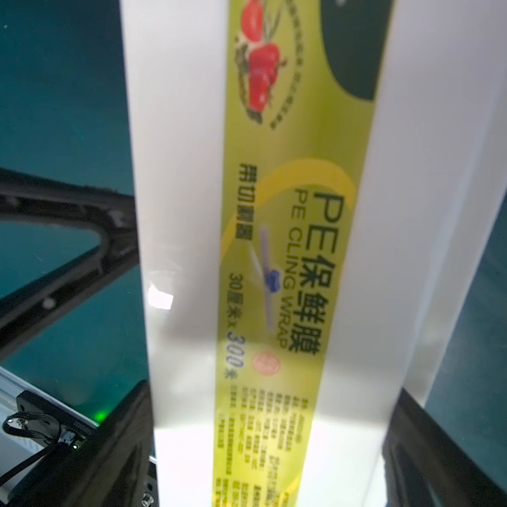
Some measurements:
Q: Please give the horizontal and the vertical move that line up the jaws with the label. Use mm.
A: right 8 millimetres, then up 94 millimetres
